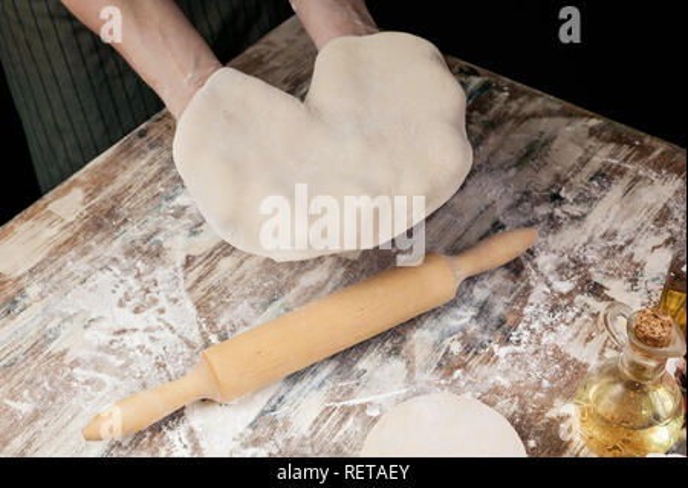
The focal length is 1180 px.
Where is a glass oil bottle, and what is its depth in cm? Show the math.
Location: (633, 390)
Opposite edges: (619, 456), (649, 311)
Apparent size = sqrt((649 - 619)^2 + (456 - 311)^2) = 148 px
Actual size: about 12.3 cm
Distance from the camera = focal length * actual size / apparent size = 1180 * 12.3 / 148 = 98.1 cm
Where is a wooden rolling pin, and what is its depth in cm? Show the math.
Location: (311, 332)
Opposite edges: (84, 436), (537, 234)
Apparent size = sqrt((537 - 84)^2 + (436 - 234)^2) = 496 px
Actual size: about 43.2 cm
Distance from the camera = focal length * actual size / apparent size = 1180 * 43.2 / 496 = 102.8 cm
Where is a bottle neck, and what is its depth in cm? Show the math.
Location: (641, 364)
Opposite edges: (621, 357), (662, 372)
Apparent size = sqrt((662 - 621)^2 + (372 - 357)^2) = 44 px
Actual size: about 3.6 cm
Distance from the camera = focal length * actual size / apparent size = 1180 * 3.6 / 44 = 96.5 cm
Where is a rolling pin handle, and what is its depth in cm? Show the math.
Location: (152, 406)
Opposite edges: (84, 436), (213, 377)
Apparent size = sqrt((213 - 84)^2 + (436 - 377)^2) = 142 px
Actual size: about 11.8 cm
Distance from the camera = focal length * actual size / apparent size = 1180 * 11.8 / 142 = 98.1 cm
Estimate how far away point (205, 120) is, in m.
1.005
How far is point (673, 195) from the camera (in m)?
1.173
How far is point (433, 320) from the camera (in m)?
1.086
